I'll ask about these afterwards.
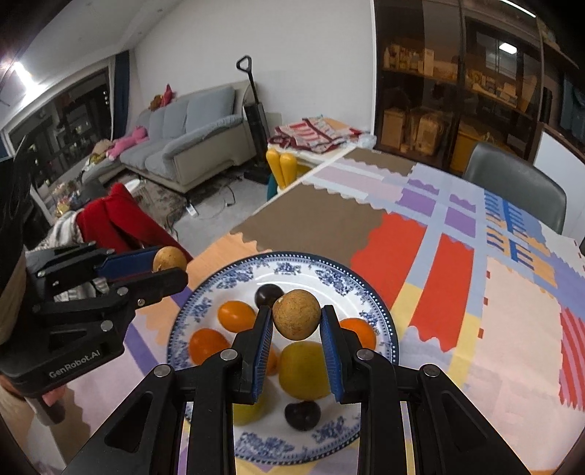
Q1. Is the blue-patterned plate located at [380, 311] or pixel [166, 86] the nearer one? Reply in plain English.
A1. The blue-patterned plate located at [380, 311] is nearer.

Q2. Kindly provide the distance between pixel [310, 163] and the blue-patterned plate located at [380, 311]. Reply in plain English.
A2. Close to 40.9in.

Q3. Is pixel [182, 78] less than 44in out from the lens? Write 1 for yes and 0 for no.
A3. 0

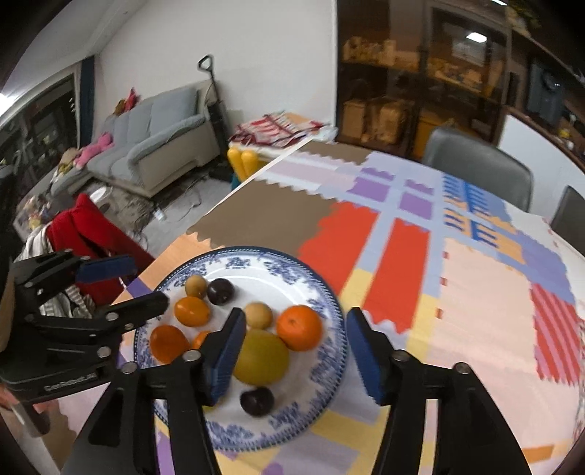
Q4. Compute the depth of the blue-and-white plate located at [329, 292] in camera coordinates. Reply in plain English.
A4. The camera is 8.6in from the blue-and-white plate located at [329, 292].

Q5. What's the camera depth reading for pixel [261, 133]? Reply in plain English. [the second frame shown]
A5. Depth: 46.2in.

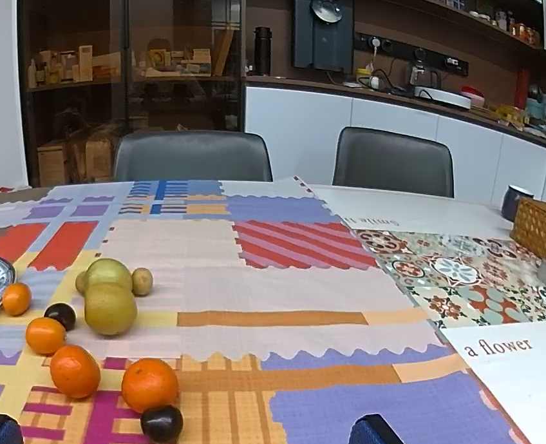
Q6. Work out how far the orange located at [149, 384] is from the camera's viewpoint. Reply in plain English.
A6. Close to 9.3in.

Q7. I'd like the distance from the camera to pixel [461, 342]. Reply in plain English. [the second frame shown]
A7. The depth is 7.1in.

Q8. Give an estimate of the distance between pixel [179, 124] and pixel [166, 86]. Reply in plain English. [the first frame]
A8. About 37.9in, straight-line.

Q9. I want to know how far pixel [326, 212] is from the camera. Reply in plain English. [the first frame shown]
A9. 13.2in or so.

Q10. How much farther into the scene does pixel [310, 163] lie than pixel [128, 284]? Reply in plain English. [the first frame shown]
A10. Roughly 39.5in.

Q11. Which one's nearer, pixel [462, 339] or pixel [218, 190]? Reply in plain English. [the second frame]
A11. It's pixel [462, 339].

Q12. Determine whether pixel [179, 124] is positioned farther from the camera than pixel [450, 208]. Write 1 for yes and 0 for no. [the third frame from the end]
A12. 1

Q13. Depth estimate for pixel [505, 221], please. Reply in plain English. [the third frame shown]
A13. The depth is 35.9in.

